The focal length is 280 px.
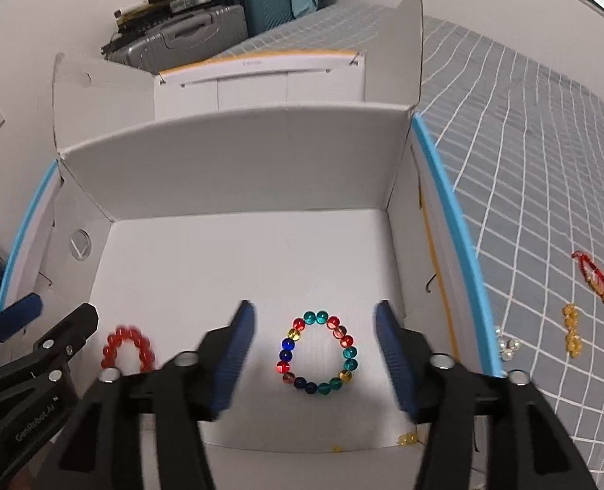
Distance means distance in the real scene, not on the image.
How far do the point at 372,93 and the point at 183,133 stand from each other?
24.7 centimetres

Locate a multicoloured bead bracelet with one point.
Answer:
(318, 354)

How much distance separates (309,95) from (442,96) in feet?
0.98

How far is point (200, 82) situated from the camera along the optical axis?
0.36m

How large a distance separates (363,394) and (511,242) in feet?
0.76

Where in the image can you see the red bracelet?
(129, 348)

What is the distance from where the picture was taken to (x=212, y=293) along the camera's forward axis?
234 millimetres

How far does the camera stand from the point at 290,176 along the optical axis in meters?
0.23

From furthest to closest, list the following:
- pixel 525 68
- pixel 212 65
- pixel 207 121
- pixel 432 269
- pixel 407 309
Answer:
pixel 525 68 > pixel 212 65 > pixel 407 309 > pixel 207 121 > pixel 432 269

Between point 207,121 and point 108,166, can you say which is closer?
point 207,121

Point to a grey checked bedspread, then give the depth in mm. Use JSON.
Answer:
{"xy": [534, 172], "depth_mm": 318}

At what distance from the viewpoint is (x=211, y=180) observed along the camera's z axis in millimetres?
234

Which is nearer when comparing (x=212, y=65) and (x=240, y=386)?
(x=240, y=386)

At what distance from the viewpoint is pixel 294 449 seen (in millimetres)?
165

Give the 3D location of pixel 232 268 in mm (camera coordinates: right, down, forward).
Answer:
(-64, 22, 245)

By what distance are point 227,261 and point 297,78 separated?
291mm

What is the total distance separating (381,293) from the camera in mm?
224

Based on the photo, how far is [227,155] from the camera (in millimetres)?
210

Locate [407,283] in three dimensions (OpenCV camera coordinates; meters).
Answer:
(0.083, 0.031, 0.203)

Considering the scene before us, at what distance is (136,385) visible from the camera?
66 mm
